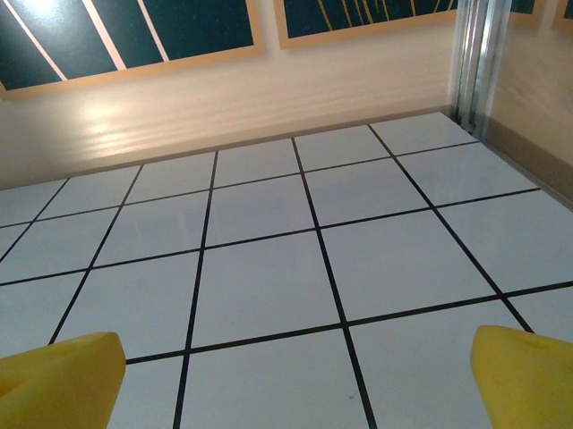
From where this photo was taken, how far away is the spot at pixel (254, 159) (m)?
Around 0.43 m.
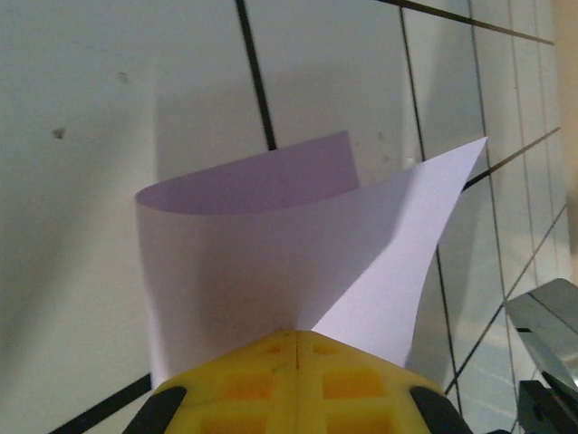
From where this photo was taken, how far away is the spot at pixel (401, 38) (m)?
Around 0.17 m.
